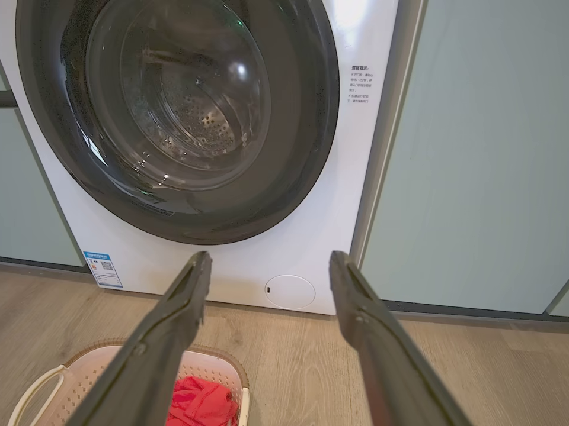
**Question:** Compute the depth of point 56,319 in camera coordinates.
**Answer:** 66.7 centimetres

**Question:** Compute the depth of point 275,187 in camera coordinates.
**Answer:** 48.1 centimetres

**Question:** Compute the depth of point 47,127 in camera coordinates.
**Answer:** 45.6 centimetres

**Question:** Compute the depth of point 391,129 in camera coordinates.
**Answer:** 46.6 centimetres

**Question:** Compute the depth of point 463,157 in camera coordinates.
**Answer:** 48.4 centimetres

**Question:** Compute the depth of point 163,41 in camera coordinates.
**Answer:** 42.0 centimetres

